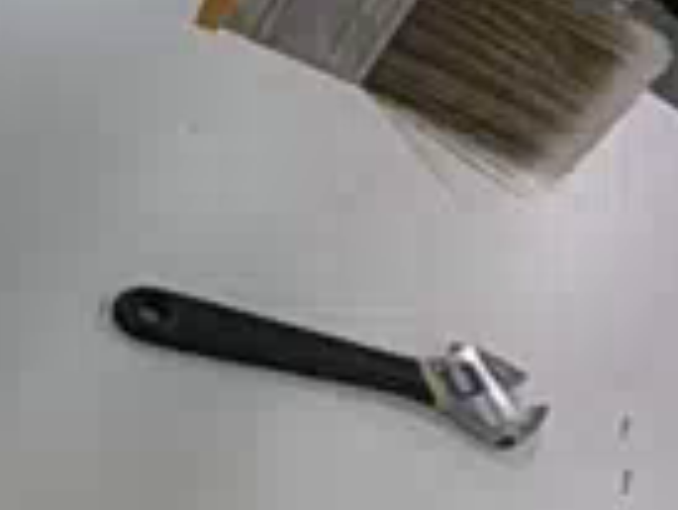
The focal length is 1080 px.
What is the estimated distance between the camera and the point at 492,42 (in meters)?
0.25

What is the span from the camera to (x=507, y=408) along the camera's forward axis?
1.582 feet

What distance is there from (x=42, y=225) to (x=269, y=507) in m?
0.14

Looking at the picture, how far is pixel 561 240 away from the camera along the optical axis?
0.63 m

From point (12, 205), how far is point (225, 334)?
0.301ft

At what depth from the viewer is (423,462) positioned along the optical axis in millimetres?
451

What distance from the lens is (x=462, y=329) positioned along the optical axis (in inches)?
20.68

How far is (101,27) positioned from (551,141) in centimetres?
33.9

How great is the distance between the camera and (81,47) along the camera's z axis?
0.53 m

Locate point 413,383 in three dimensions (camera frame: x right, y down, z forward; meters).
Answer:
(0.033, 0.055, 0.470)

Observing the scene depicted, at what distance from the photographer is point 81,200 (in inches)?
18.32

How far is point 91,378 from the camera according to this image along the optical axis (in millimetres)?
407

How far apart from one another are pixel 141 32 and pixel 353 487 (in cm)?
25.9

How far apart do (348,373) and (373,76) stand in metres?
0.22

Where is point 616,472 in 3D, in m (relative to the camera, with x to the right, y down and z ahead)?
(0.133, 0.106, 0.507)

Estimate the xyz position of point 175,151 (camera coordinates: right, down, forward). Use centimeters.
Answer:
(-6.9, -4.6, 51.2)

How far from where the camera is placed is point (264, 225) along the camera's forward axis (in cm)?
50.7

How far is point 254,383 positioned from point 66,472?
85mm
